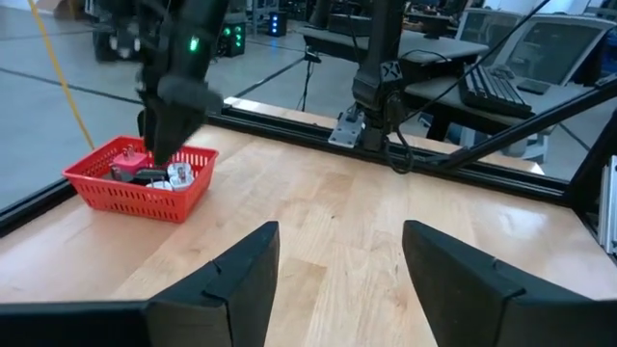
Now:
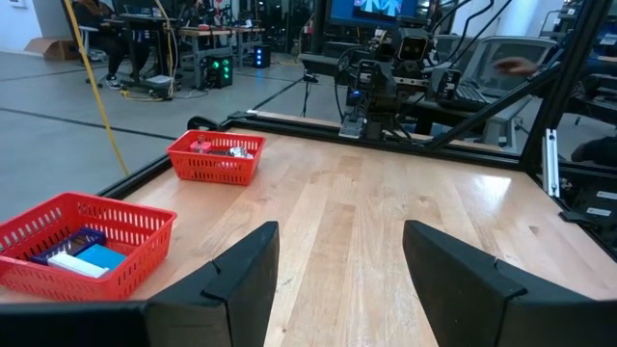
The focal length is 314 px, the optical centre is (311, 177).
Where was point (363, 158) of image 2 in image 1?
[355, 178]
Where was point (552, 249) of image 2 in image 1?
out of view
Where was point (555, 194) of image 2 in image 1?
[615, 251]
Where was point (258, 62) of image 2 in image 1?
[274, 30]
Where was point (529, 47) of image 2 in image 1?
[579, 28]
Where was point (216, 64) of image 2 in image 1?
[227, 30]
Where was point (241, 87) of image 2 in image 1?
[254, 56]
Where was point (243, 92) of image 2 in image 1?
[255, 62]
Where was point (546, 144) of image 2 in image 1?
[609, 176]
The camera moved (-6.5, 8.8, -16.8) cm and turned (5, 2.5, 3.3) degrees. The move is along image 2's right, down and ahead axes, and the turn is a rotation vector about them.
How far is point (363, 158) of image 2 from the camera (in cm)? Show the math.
In image 1: (355, 178)
Lens distortion: small
Corrected for the turn = (355, 178) rotated by (-5, -2.5, -3.3) degrees = (342, 203)
Disparity in y = 203 - 158 = 45 px
Pixels from centre = 203 - 177 = 26 px
Depth = (focal length · move down - pixels from centre · move ahead) / disparity = (314 · 8.8 - 26 · (-16.8)) / 45 = (2763.2 - (-436.8)) / 45 = 3200 / 45 = 71.1 cm
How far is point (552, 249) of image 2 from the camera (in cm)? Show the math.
In image 1: out of view, so can't triangulate
Depth ≈ 45.9 cm
